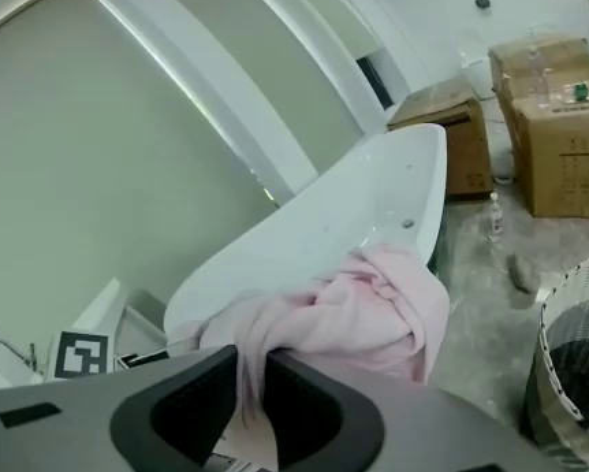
How far off is the surface at column 290, row 95 from whoever took this picture in cm? Round it.

~115cm

So how far away from us is the surface at column 172, row 200 in this picture in cm? Round it.

~84cm

Is the gap between the camera and the surface at column 257, row 134 smaller than 40cm? (yes/no)

no

I need to know: is the surface at column 77, row 355 nearer the camera than the surface at column 345, row 152 is? (yes/no)

yes

How far back from the lens is the surface at column 245, row 116 in cm? Round it.

~84cm

